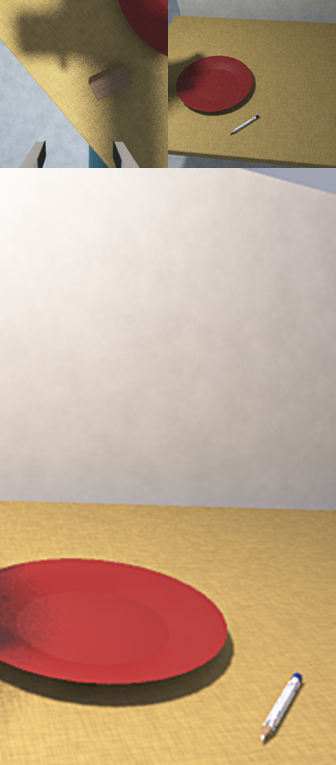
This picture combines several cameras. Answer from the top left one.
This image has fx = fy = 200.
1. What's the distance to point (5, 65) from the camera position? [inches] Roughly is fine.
Its depth is about 43 in.
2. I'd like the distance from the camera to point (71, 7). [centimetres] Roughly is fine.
Close to 29 cm.
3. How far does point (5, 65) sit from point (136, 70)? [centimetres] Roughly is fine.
approx 95 cm
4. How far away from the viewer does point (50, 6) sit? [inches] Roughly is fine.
Roughly 11 in.
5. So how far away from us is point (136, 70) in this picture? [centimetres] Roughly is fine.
About 31 cm from the camera.
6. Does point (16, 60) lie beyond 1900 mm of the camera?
No
